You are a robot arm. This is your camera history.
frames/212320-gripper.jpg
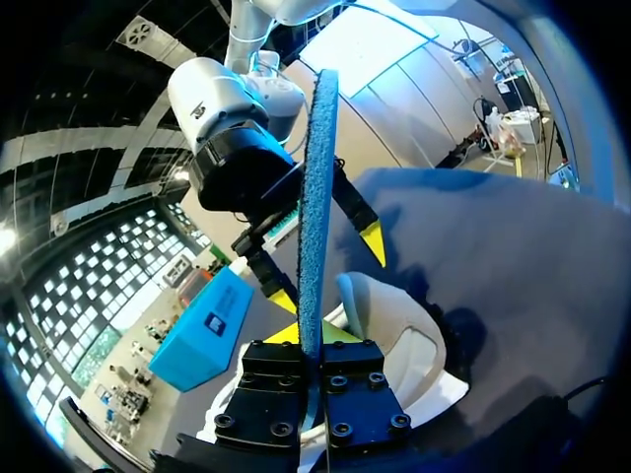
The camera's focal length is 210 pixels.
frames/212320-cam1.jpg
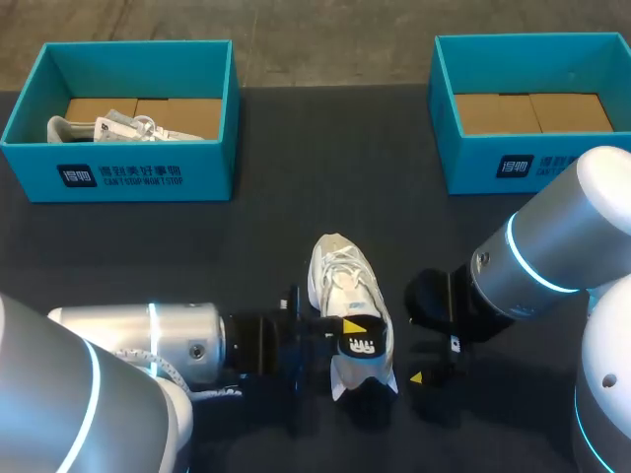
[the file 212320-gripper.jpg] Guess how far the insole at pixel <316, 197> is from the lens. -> about 0.06 m
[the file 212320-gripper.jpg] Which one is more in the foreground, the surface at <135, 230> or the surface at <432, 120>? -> the surface at <432, 120>
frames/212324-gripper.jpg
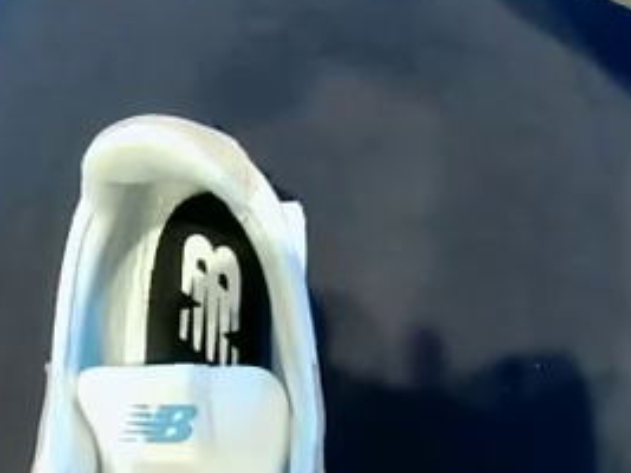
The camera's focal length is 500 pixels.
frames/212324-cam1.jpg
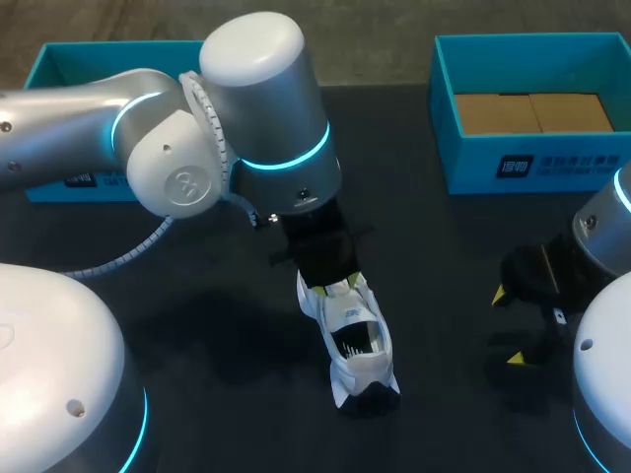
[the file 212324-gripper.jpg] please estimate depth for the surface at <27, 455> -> about 0.22 m
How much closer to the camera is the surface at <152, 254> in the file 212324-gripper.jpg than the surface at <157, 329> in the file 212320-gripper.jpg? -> 5.55 m
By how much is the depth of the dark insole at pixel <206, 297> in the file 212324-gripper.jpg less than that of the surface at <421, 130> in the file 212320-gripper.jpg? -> 1.57 m
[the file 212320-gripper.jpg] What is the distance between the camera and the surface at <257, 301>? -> about 0.60 m
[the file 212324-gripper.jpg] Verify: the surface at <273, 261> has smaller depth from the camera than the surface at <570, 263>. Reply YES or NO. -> YES
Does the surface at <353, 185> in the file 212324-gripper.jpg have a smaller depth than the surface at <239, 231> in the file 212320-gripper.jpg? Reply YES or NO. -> YES
